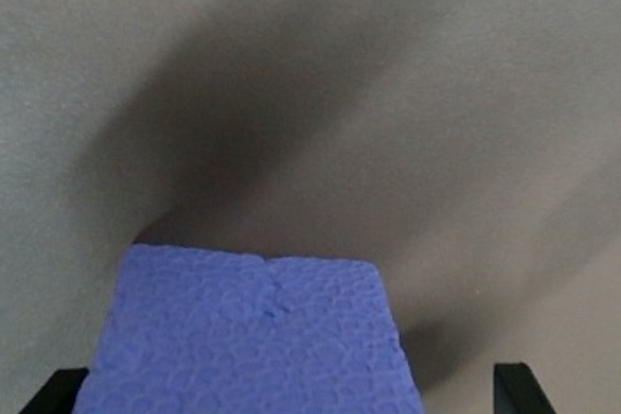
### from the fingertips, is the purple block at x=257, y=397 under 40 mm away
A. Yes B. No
B

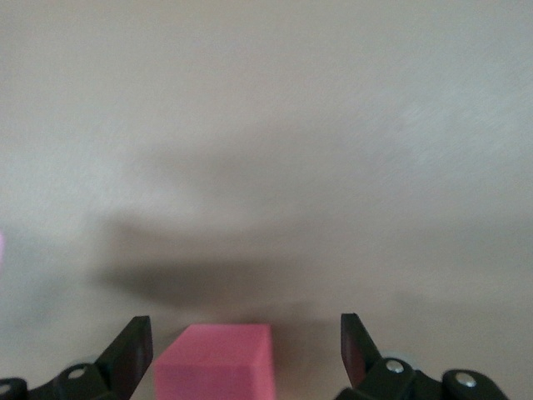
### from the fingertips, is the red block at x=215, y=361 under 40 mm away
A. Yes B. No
A

